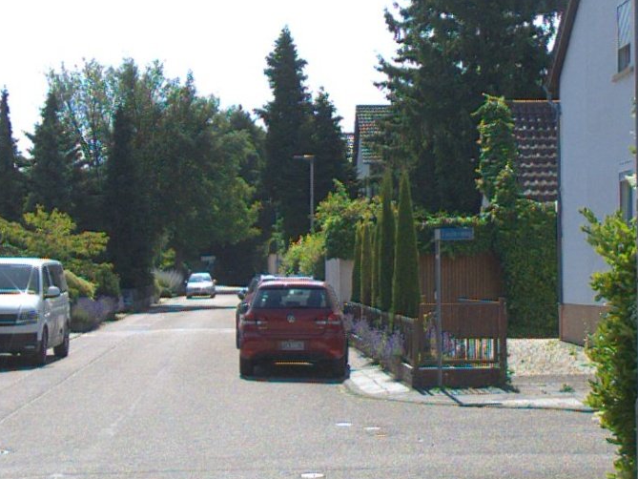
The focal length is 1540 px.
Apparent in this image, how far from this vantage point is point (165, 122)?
72550 millimetres

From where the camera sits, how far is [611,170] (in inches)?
1066

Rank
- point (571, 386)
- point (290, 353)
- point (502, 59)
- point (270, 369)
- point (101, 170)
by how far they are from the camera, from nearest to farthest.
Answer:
1. point (571, 386)
2. point (290, 353)
3. point (270, 369)
4. point (502, 59)
5. point (101, 170)

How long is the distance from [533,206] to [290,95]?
4135 cm

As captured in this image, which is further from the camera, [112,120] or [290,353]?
[112,120]

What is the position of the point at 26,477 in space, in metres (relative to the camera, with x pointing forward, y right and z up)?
(12.38, -2.36, -1.83)

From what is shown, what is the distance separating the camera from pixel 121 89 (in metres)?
72.6

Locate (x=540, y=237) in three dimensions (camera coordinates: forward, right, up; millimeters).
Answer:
(35985, 5182, 52)

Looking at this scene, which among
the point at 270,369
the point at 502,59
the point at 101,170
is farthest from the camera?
the point at 101,170

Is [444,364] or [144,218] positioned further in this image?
[144,218]

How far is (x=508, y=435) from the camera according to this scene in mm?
15287

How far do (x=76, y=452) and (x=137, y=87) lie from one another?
196 feet

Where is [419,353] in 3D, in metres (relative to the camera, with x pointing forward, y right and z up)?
(21.67, 1.41, -1.53)

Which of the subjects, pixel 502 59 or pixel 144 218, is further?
pixel 144 218

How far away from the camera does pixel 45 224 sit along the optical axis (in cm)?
5546

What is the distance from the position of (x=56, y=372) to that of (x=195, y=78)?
164 ft

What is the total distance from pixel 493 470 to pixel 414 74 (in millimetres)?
49319

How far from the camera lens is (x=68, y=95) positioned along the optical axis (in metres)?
74.4

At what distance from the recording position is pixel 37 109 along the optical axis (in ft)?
246

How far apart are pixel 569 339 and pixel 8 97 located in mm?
41860

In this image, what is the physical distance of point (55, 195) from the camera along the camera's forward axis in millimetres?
66371

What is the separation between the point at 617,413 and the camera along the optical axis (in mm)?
9622

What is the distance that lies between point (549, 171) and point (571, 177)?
270 inches
